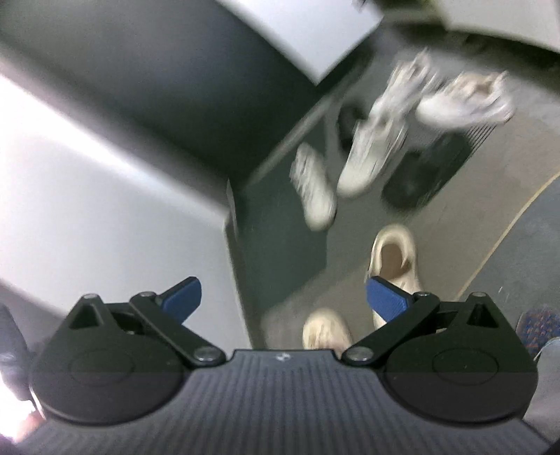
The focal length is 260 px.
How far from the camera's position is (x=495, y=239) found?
406 millimetres

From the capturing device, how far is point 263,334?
29.55 inches

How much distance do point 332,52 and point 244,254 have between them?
85.6 cm

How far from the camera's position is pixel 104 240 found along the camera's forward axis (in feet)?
1.89

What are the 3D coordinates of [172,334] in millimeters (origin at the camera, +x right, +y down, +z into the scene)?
(-32, 33, 64)

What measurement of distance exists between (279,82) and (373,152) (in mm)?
603

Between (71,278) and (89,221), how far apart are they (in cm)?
21.3

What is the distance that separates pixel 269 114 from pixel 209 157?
1.099 ft

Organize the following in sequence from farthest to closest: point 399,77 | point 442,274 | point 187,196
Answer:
point 187,196
point 399,77
point 442,274

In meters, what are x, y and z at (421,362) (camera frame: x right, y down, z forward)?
(0.032, 0.034, 0.048)

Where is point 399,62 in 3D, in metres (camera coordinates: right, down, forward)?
(0.461, -0.630, 0.843)

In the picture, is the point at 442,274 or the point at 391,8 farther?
the point at 391,8

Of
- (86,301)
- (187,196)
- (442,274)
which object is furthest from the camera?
(187,196)

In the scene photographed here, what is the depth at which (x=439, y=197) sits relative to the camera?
54.4 cm

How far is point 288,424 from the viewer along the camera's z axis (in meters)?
0.04

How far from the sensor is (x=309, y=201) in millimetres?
785

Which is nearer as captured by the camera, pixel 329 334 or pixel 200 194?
pixel 329 334

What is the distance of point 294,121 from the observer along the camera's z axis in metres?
1.15

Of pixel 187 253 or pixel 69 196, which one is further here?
pixel 187 253

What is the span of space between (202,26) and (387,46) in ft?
2.49

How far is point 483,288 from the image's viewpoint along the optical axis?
0.39 metres

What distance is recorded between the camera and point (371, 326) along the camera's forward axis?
1.754 feet

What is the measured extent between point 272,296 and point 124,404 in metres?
0.80
